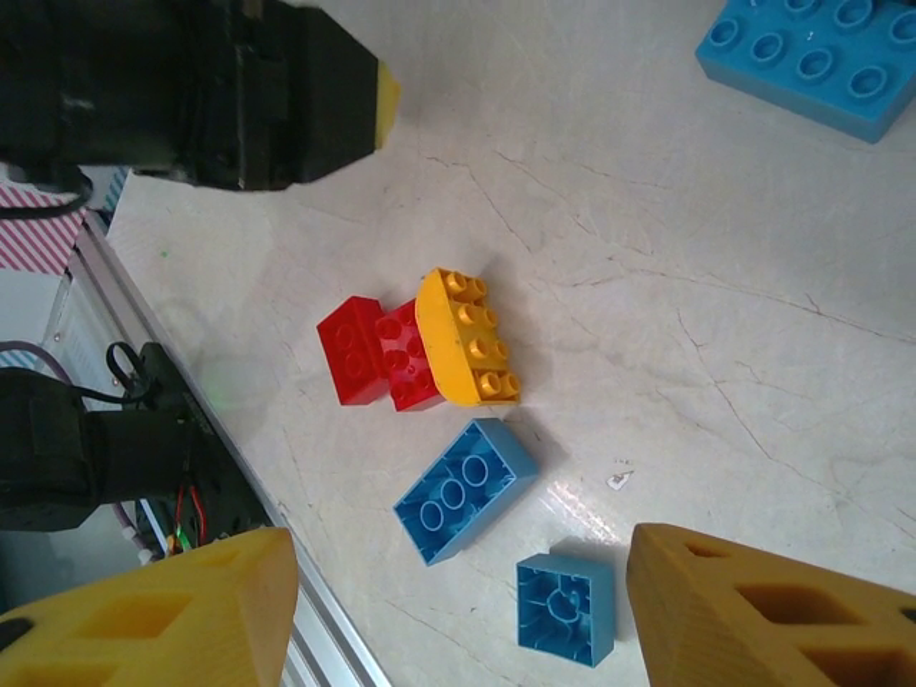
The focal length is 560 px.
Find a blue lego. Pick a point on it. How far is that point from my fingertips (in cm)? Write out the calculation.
Where the fingertips would meet: pixel (460, 557), depth ≈ 9.3 cm
Blue lego: pixel (484, 471), depth ≈ 24.5 cm
Forward = object depth − fingertip depth = 24.5 − 9.3 = 15.2 cm
Right of the fingertips ≈ 1.3 cm
Down from the fingertips ≈ 2.0 cm
Straight-line distance = √(forward² + right² + down²) = √(15.2² + 1.3² + 2.0²) = 15.4 cm
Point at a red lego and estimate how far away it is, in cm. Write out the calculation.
Position in the image: (348, 337)
Opposite edges: (348, 300), (355, 404)
Apparent size = √((355 − 348)² + (404 − 300)²) = 104 px
Actual size ≈ 5.3 cm
Depth = focal length × actual size ÷ apparent size = 560 × 5.3 ÷ 104 = 28.5 cm
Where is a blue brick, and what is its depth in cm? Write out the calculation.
Position in the image: (564, 593)
Opposite edges: (518, 610), (613, 610)
Apparent size = 613 − 518 = 95 px
Actual size ≈ 3.6 cm
Depth = focal length × actual size ÷ apparent size = 560 × 3.6 ÷ 95 = 21.2 cm
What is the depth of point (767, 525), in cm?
18.9
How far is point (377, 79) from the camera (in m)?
0.225
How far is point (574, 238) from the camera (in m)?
0.241
